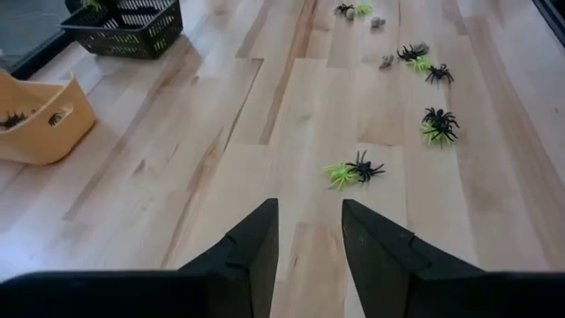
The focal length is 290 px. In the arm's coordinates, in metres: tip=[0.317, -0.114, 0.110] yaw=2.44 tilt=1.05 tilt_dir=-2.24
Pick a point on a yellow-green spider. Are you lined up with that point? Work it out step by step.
Yellow-green spider: at (341, 174)
Going straight down, the gripper lands at: (310, 296)
Gap right in the image ≈ 0.033 m
Gap up in the image ≈ 0.102 m
Image right, in the arm's axes = (cos(yaw), sin(yaw)) = (cos(2.44), sin(2.44)) = (-0.764, 0.645)
Image up, in the arm's axes = (-sin(yaw), cos(yaw)) = (-0.645, -0.764)
Move = gap right · image right + gap up · image up = 0.033 · (-0.764, 0.645) + 0.102 · (-0.645, -0.764) = (-0.091, -0.057) m
Goal = tip + move = (0.317, -0.114) + (-0.091, -0.057) = (0.226, -0.171) m
Distance to move = √((-0.091)² + (-0.057)²) = 0.107 m
Lined up (within 0.02 m)? 0.107 ≥ 0.02, so no
